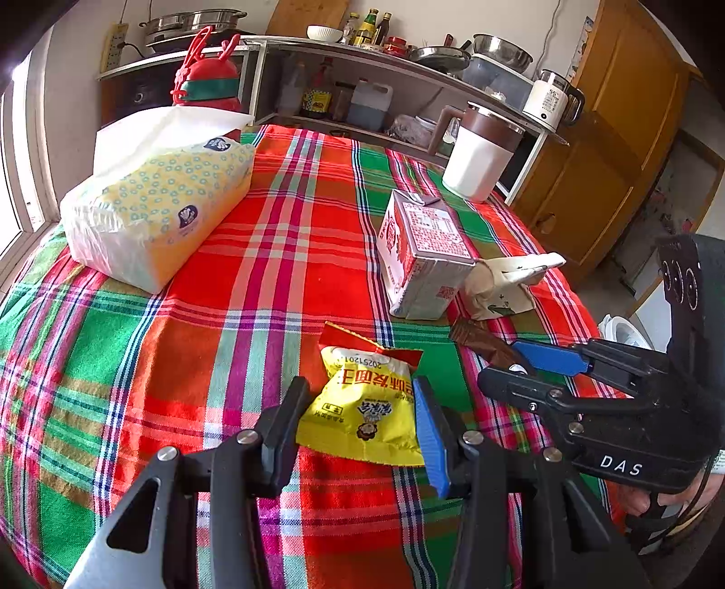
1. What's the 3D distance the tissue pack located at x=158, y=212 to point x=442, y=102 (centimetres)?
136.4 centimetres
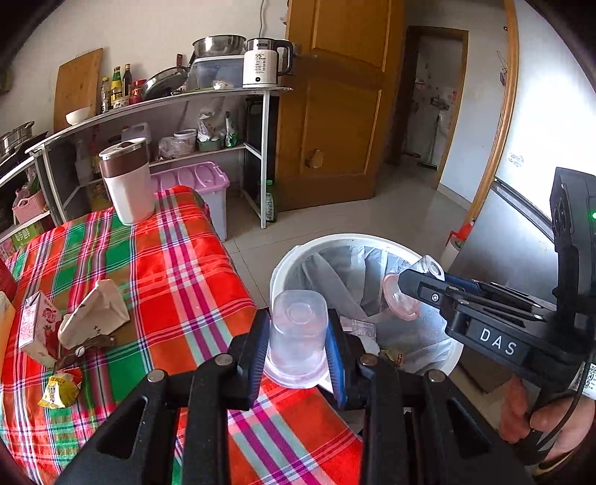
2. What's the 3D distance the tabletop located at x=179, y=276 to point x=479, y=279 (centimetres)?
78.2 centimetres
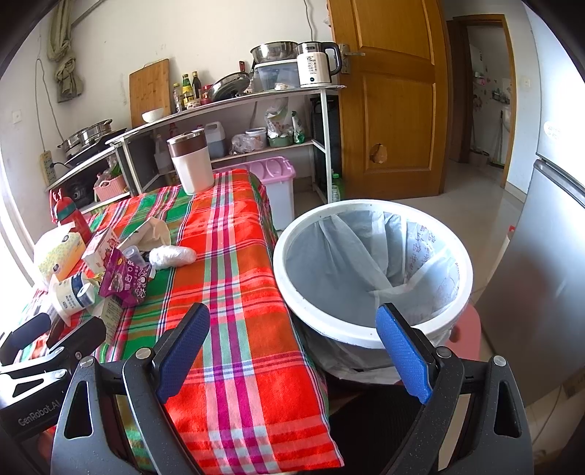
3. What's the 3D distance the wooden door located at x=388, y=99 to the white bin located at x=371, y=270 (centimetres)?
111.8 centimetres
